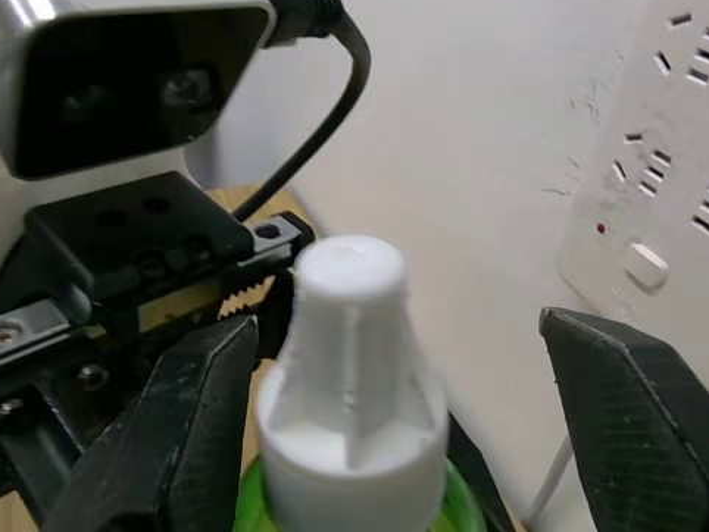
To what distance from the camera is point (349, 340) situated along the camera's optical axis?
0.082 meters

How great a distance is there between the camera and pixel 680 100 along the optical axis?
179mm

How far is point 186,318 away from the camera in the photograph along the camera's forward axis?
0.128 meters

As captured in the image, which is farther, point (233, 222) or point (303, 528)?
point (233, 222)

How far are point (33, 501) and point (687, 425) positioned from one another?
10.4cm

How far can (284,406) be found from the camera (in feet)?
0.294

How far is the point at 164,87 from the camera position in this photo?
0.102 m

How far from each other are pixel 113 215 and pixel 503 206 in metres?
0.249

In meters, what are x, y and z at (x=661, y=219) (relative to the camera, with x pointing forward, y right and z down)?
(0.196, 0.105, -0.016)

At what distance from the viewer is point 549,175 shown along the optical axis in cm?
29.1

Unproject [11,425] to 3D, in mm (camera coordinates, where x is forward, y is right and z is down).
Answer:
(107, -65, 30)

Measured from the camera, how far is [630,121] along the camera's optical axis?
199mm

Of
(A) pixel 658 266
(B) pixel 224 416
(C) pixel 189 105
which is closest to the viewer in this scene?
(B) pixel 224 416

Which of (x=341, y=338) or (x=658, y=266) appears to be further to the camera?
(x=658, y=266)

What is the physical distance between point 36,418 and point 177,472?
6.2 cm

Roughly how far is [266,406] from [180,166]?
75 millimetres

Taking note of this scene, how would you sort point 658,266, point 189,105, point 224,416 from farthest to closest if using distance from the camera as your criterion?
point 658,266, point 189,105, point 224,416

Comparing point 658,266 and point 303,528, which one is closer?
point 303,528

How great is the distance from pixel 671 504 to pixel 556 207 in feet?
0.789

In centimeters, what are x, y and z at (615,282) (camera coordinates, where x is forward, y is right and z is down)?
(22.3, 10.2, 0.7)

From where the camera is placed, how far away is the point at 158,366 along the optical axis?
7.8cm

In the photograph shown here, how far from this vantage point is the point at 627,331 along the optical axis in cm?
8.5
